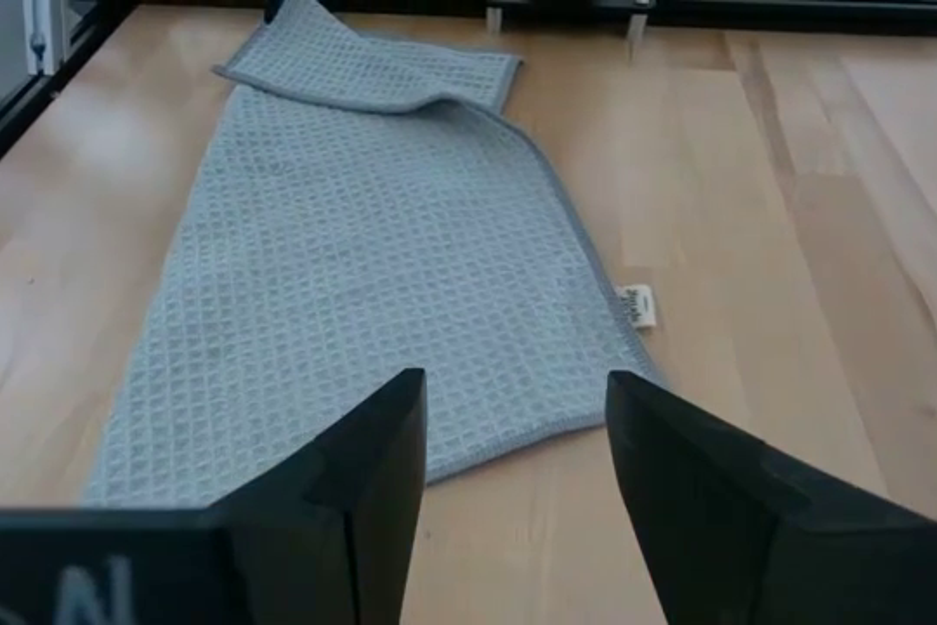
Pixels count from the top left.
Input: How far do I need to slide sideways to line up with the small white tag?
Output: Right: 8.0 cm
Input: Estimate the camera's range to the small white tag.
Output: 27.4 cm
